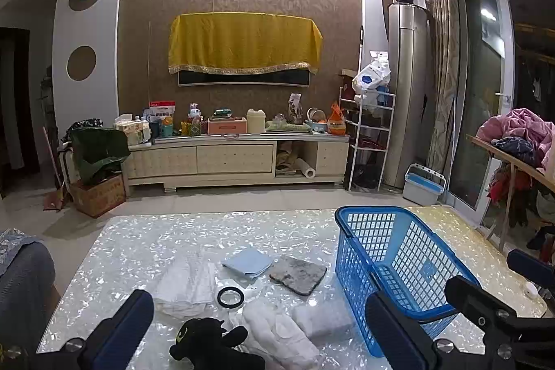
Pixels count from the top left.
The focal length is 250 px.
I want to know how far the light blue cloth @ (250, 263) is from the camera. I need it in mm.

about 490 mm

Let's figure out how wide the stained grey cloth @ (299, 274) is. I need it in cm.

about 9.4 cm

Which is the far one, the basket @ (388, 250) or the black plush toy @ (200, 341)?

the basket

